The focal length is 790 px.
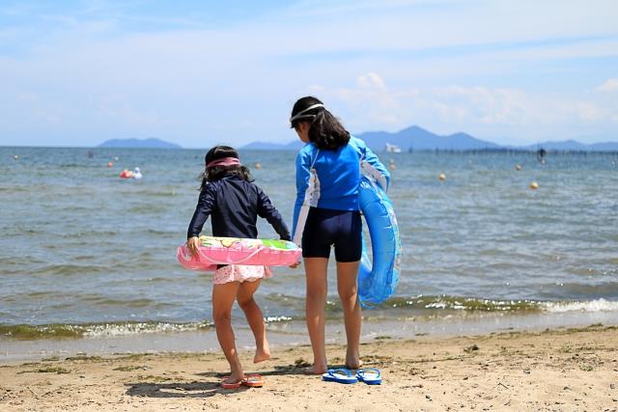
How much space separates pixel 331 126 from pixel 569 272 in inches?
330

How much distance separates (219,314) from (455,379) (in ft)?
5.43

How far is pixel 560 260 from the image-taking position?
13.5 metres

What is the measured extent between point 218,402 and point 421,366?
185 centimetres

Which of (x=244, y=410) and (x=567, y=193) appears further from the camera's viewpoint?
(x=567, y=193)

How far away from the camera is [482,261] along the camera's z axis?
13.3 meters

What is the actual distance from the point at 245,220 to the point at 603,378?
8.56 feet

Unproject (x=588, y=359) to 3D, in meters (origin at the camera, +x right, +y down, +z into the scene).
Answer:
(2.13, 1.17, 6.01)

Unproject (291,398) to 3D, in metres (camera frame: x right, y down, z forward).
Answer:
(-0.11, 1.21, 4.91)

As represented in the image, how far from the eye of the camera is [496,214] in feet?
71.9

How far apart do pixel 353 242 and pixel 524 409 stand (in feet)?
5.20

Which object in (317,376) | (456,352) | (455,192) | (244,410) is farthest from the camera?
(455,192)

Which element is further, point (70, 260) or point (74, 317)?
point (70, 260)

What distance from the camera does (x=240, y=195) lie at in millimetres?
5172

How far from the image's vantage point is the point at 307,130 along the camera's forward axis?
5.40m

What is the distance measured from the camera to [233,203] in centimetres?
515

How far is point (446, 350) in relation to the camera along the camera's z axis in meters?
7.35

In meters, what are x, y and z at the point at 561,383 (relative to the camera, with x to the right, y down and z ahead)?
(1.64, 1.16, 5.12)

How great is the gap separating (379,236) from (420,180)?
39.3 meters

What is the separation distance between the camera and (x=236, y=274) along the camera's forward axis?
5.09 meters

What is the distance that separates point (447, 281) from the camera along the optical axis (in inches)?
460

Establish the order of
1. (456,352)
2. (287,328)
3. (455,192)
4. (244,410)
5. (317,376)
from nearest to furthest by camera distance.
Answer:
(244,410), (317,376), (456,352), (287,328), (455,192)

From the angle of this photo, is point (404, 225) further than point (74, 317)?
Yes
